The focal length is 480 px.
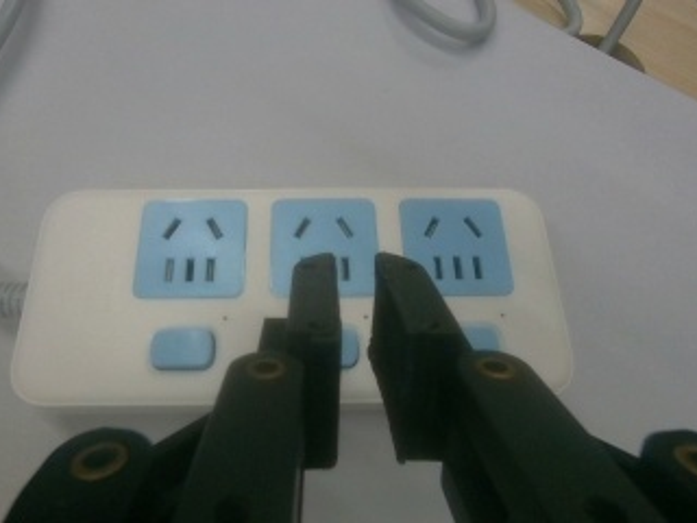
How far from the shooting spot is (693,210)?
20.6cm

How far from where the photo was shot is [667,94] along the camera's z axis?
229mm

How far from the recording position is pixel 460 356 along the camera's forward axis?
0.246 ft

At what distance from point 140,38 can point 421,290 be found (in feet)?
0.66

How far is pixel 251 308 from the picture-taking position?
14.1cm

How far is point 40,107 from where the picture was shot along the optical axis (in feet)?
0.64

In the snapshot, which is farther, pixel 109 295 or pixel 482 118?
pixel 482 118

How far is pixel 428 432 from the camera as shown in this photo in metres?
0.08

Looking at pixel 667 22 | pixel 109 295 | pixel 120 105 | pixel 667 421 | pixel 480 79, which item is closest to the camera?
pixel 109 295

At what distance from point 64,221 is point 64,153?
59 millimetres

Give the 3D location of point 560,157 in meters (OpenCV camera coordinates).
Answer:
(0.091, -0.045, 0.211)

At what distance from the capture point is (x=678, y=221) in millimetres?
204

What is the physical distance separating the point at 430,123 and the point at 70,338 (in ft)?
0.54

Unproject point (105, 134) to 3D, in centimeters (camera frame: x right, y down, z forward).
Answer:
(-10.4, -5.4, 19.4)

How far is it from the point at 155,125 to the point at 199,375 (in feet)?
0.39

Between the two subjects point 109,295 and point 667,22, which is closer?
point 109,295

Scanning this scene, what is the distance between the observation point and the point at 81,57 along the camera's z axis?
207 mm
